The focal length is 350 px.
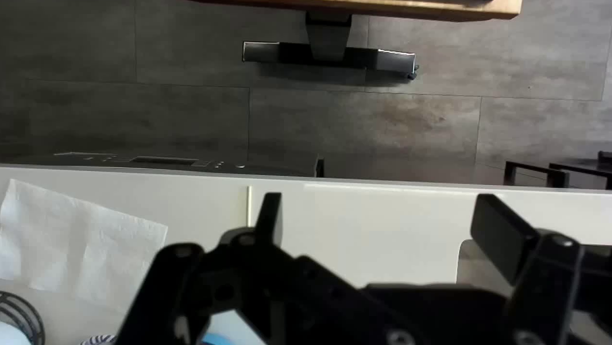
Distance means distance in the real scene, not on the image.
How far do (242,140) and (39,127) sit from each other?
85.8cm

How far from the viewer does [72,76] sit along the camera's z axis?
1.46 metres

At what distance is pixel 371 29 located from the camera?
4.467ft

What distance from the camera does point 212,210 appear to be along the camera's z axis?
1.974ft

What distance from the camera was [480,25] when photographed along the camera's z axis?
1342 millimetres

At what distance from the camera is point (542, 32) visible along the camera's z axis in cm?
133.6

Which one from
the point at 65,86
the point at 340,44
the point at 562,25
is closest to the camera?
the point at 340,44

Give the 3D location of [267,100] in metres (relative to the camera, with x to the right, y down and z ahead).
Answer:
(-0.153, -0.288, 1.422)

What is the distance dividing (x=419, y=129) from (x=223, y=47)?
2.763ft

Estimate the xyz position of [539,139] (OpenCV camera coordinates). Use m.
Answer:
(0.925, -0.132, 1.395)

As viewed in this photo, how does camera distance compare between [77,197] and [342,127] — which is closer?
[77,197]

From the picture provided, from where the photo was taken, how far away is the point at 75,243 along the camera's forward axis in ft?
2.03

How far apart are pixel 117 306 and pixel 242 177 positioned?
325 millimetres

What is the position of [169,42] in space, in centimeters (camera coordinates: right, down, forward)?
(-53.9, -51.3, 140.9)

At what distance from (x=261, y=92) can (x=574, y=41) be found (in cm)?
121.0

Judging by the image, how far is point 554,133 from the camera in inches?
54.71

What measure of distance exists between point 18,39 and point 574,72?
219.2 centimetres

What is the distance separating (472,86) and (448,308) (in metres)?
1.47

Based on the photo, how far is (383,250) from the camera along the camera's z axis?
1.952 ft

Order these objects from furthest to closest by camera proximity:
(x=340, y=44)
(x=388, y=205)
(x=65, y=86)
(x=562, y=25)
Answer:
(x=65, y=86) → (x=562, y=25) → (x=340, y=44) → (x=388, y=205)

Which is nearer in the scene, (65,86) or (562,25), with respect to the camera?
(562,25)

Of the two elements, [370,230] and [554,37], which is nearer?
[370,230]

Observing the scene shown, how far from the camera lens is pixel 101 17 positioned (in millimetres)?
1411
